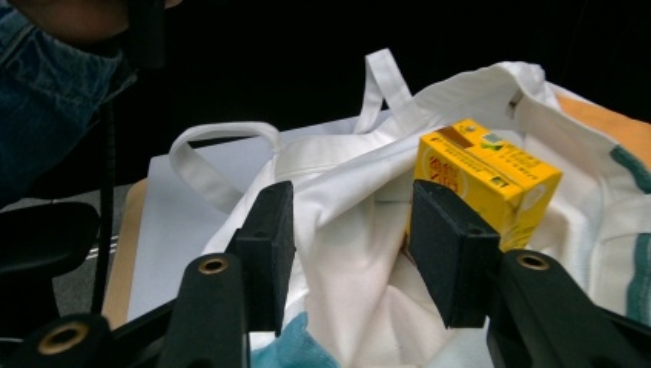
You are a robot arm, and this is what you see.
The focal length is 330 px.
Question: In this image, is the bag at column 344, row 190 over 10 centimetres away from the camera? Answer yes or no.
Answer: Yes

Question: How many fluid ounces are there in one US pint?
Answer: 16 fluid ounces.

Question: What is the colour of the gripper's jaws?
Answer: Black.

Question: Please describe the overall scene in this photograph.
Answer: A small yellow carton is positioned between the black jaws of a gripper, above an open white fabric bag with loop handles. The bag rests on a pale surface and has teal and orange areas. Part of a denim-clad arm is visible in the upper left, against a dark background.

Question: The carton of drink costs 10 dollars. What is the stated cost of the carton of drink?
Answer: The stated cost is 10 dollars.

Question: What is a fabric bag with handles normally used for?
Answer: Carrying items.

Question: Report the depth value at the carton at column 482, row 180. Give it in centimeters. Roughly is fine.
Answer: 16

